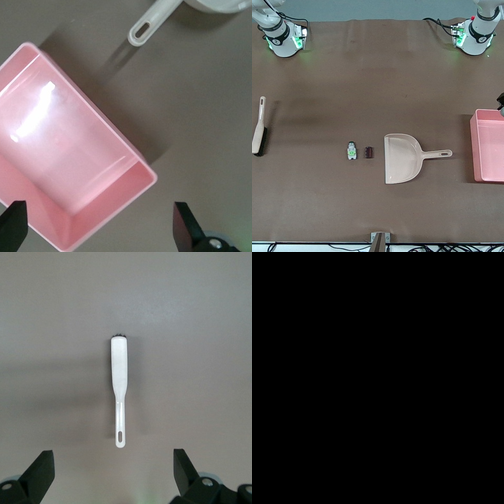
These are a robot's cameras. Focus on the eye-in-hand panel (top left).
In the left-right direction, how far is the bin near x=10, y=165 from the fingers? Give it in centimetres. My estimate is 21.4 cm left.
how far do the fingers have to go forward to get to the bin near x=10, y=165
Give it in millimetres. Something like 359 mm.
